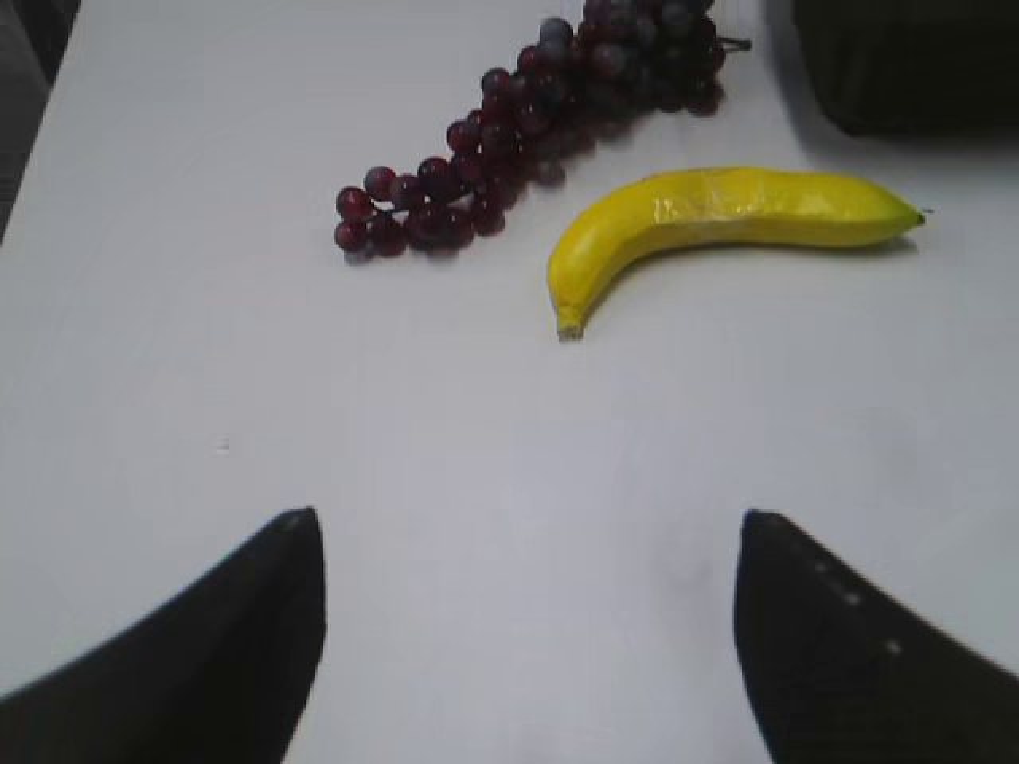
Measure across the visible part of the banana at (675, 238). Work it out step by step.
True size ≈ 15.6 cm
Edges: (547, 277), (867, 180)
Size in the image = √((867 − 547)² + (277 − 180)²) = 334 px
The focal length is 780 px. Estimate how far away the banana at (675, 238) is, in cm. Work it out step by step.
Distance = focal length × true size ÷ size in the image = 780 × 15.6 ÷ 334 = 36.4 cm
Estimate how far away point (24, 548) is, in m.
0.34
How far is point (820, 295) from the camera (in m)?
0.37
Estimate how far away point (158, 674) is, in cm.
7.5
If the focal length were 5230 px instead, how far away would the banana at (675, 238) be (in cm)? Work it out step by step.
Distance = focal length × true size ÷ size in the image = 5230 × 15.6 ÷ 334 = 244.3 cm
